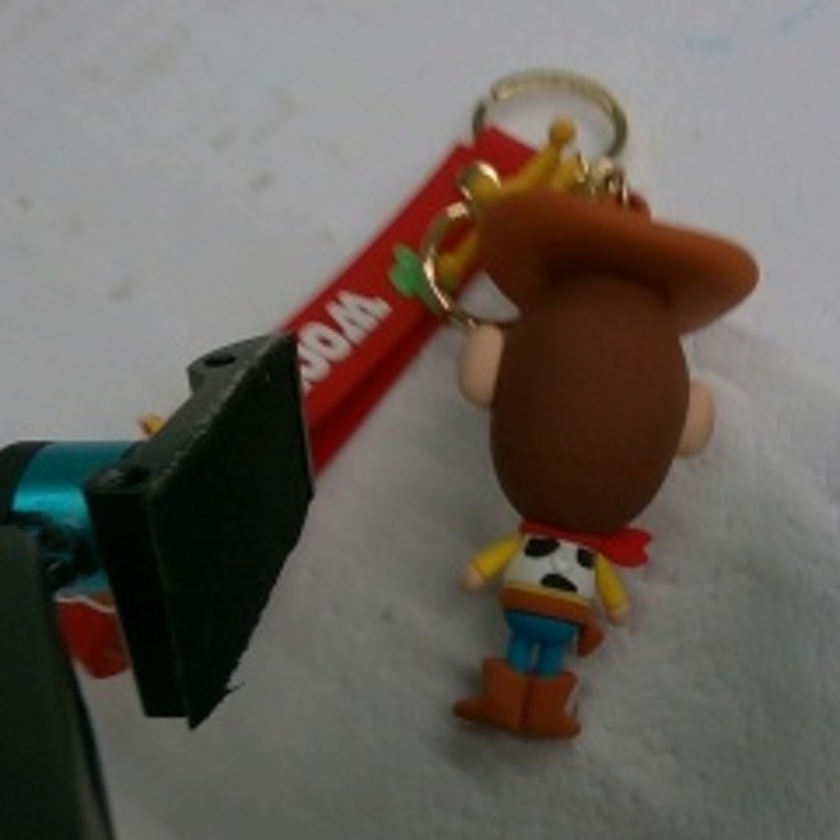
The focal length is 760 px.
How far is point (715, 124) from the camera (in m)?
0.149
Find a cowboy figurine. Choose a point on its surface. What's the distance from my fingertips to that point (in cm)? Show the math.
Where the fingertips would meet: at (580, 463), depth ≈ 11.2 cm
Cowboy figurine: at (617, 281), depth ≈ 10.2 cm
Ahead = object depth - fingertip depth = 10.2 - 11.2 = -1.0 cm
Right of the fingertips ≈ 0.4 cm
Down from the fingertips ≈ -2.5 cm
Distance = sqrt(ahead^2 + right^2 + down^2) = sqrt((-1.0)^2 + 0.4^2 + (-2.5)^2) = 2.7 cm
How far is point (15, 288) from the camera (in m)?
0.130
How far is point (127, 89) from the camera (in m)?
0.154
